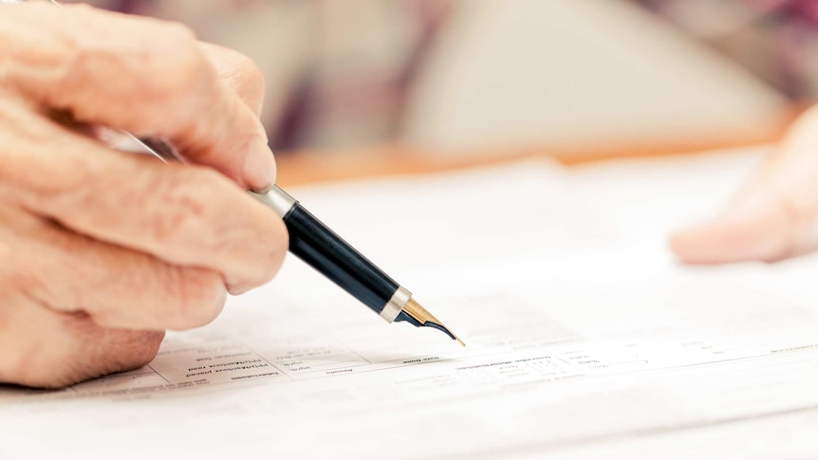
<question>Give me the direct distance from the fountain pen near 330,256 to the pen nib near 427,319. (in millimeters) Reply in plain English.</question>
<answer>The distance separating the fountain pen near 330,256 and the pen nib near 427,319 is roughly 26 mm.</answer>
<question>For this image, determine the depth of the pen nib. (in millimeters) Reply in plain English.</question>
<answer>The pen nib is at a depth of 288 mm.</answer>
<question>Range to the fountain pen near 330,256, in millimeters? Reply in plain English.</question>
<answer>Seen from the camera, the fountain pen near 330,256 lies at a depth of 281 mm.</answer>
